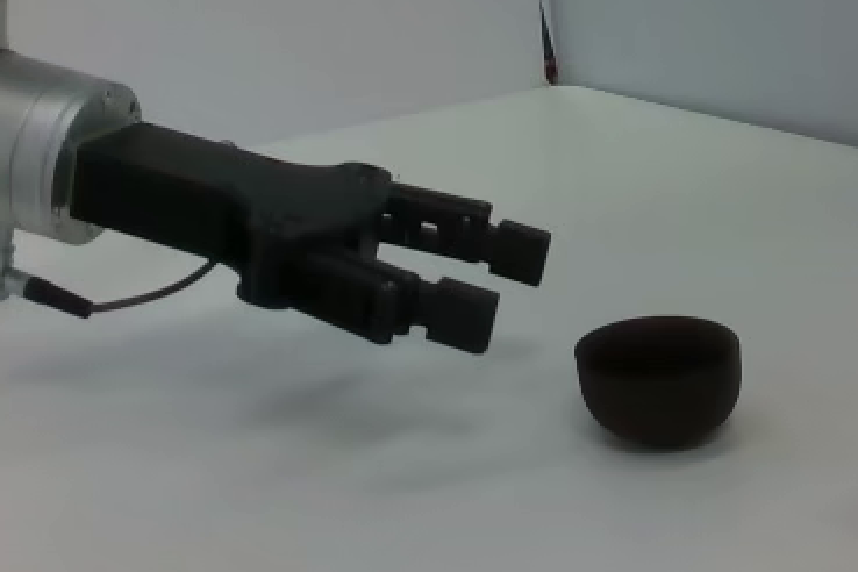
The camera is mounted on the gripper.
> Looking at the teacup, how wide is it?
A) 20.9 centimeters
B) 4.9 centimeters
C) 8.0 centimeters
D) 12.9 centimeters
B)
